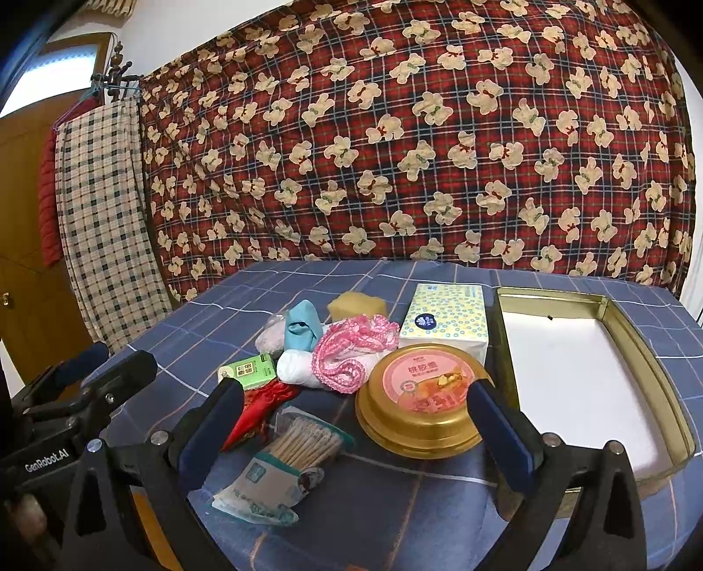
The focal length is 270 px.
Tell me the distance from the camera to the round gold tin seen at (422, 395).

approximately 7.4 inches

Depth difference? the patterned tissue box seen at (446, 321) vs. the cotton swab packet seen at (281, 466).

approximately 4.4 inches

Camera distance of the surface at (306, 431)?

approximately 7.3 inches

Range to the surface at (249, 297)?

approximately 20.2 inches

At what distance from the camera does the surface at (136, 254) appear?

approximately 29.2 inches

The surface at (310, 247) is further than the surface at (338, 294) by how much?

approximately 7.3 inches

